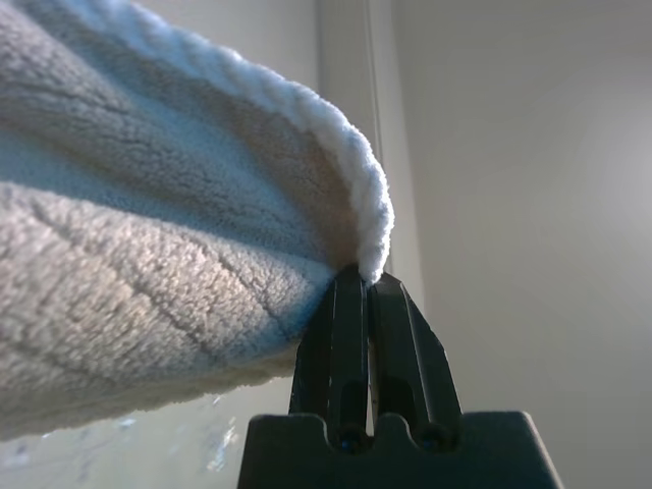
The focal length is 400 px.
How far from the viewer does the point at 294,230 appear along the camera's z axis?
0.381ft

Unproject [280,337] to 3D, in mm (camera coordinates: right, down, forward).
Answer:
(-11, 26, 110)

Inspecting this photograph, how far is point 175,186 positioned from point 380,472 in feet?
0.258

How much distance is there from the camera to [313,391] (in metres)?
0.076

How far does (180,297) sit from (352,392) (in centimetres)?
4.7

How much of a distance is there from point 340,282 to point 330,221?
20mm

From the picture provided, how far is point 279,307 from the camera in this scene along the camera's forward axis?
10.8 centimetres

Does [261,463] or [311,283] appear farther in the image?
[311,283]

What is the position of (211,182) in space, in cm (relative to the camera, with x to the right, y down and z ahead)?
(-2.9, -1.5, 10.5)

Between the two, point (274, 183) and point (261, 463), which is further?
point (274, 183)

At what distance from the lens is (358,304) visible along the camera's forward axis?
10.0 centimetres

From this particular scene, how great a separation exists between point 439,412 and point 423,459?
0.013 m

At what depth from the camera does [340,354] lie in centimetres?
8.2

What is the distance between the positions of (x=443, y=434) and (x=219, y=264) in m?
0.063

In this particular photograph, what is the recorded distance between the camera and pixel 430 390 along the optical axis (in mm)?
74

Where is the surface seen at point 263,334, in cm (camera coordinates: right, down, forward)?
(-1.5, 2.5, 10.8)

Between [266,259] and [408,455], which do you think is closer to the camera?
[408,455]

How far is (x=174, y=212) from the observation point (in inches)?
4.01

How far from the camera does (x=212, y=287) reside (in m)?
0.100

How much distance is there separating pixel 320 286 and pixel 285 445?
56mm

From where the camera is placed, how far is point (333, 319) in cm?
9.3
